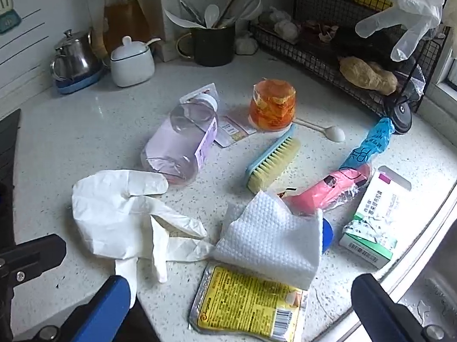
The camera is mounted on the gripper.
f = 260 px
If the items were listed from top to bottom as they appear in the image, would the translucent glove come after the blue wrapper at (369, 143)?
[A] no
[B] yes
A
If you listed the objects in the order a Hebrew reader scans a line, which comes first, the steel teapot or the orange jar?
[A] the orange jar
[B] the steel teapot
A
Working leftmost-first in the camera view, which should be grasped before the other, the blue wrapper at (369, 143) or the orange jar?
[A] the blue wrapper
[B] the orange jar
B
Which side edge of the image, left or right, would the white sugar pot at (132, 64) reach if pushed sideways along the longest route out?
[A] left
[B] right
B
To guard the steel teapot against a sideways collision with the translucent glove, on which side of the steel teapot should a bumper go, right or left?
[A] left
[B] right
B
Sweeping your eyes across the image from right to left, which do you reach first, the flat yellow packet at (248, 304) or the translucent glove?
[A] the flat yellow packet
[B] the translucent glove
B
